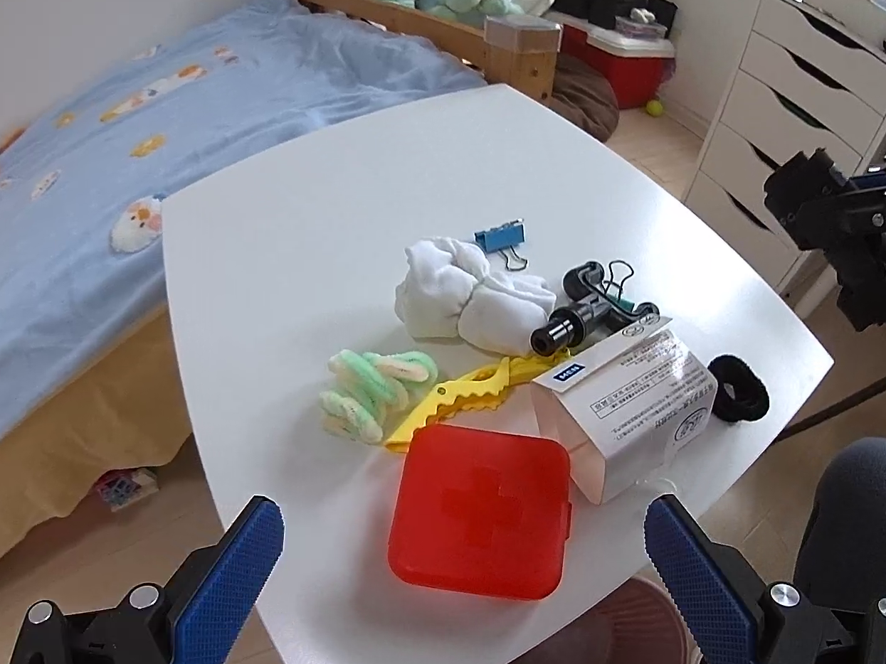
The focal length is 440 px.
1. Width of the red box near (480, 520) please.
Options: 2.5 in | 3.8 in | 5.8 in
2.5 in
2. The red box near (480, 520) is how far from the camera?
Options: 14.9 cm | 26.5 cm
14.9 cm
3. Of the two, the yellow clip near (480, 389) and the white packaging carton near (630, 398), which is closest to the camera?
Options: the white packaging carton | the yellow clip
the white packaging carton
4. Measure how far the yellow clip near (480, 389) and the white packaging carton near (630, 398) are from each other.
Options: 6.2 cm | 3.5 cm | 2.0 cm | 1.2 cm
6.2 cm
